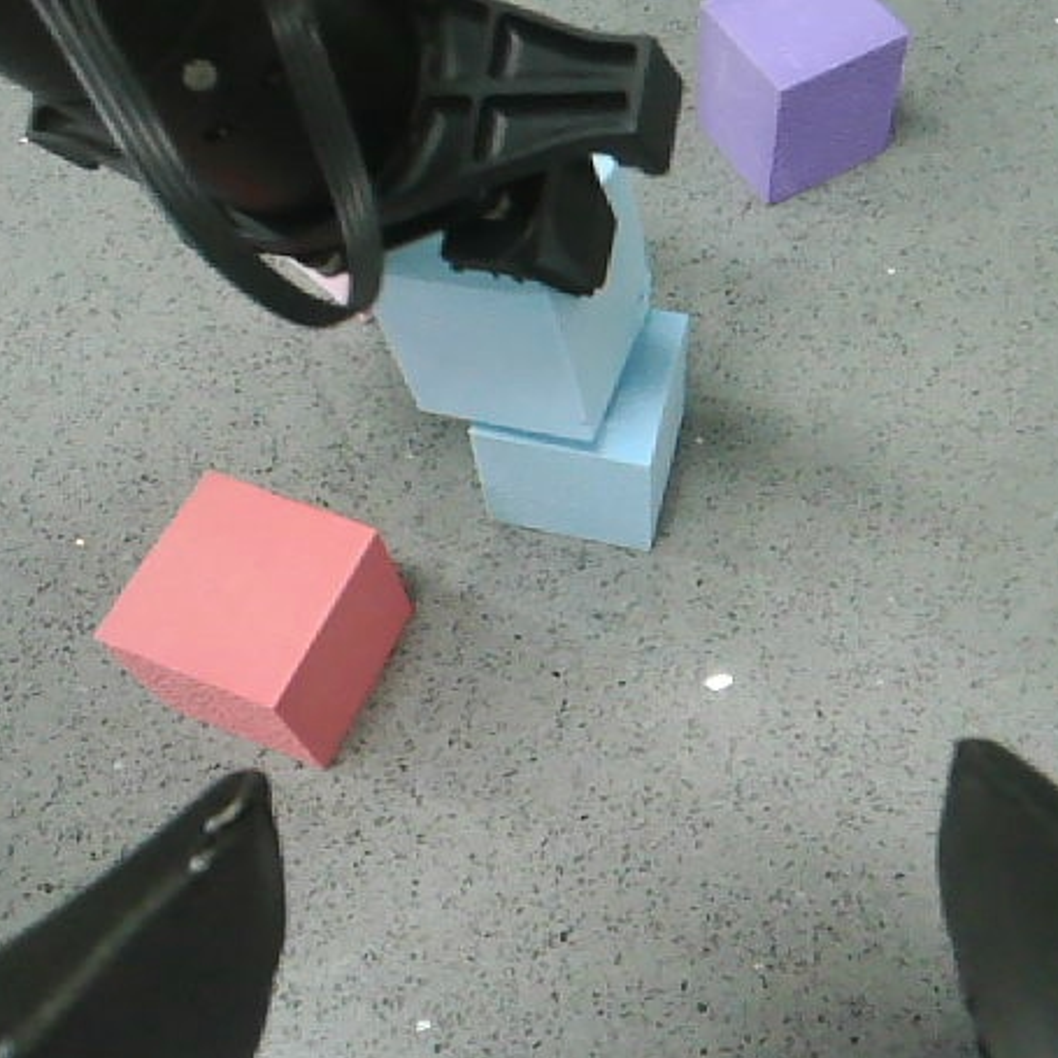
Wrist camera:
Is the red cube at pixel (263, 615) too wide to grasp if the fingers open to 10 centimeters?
no
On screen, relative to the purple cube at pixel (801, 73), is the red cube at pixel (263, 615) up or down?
down
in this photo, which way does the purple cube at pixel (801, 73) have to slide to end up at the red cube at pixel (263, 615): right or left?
left
